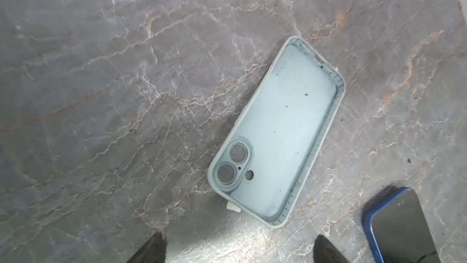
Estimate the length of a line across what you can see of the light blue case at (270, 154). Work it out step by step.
Actual size: about 15.6 cm
Opposite edges: (239, 207), (326, 61)
Size in pixels = sqrt((326 - 239)^2 + (207 - 61)^2) = 170 px
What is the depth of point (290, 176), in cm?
16.3
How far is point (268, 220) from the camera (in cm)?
15.2
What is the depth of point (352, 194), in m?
0.183
